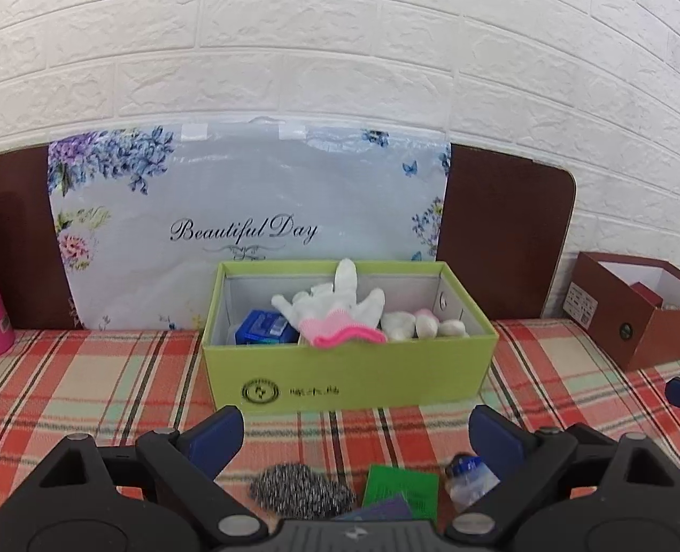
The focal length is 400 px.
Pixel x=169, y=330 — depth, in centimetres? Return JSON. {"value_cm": 48.9}
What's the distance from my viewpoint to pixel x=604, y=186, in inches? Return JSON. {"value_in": 20.7}
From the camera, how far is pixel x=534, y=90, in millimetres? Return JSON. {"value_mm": 447}
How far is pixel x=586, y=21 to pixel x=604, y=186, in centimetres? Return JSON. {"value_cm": 26.7}
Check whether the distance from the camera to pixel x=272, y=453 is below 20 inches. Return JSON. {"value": true}
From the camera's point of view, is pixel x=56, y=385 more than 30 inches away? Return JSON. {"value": false}
